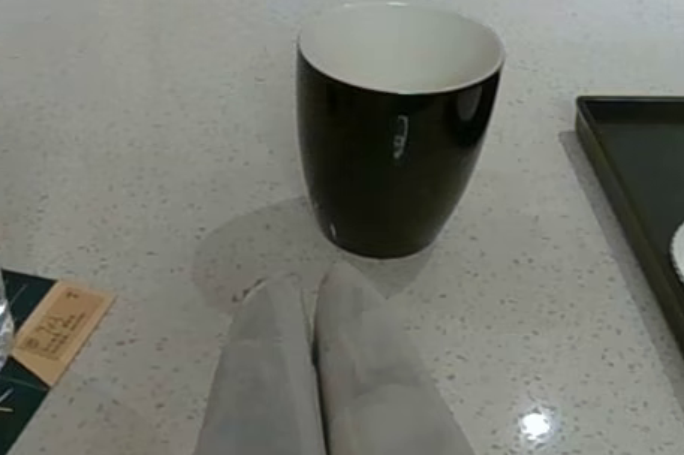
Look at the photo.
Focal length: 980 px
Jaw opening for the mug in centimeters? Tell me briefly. The estimated width of the mug is 8.2cm.
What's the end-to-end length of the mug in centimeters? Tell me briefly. Measured end to end, the mug is approximately 12.3cm.
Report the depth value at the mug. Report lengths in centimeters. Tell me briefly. The photo places the mug at a depth of 47.9cm.
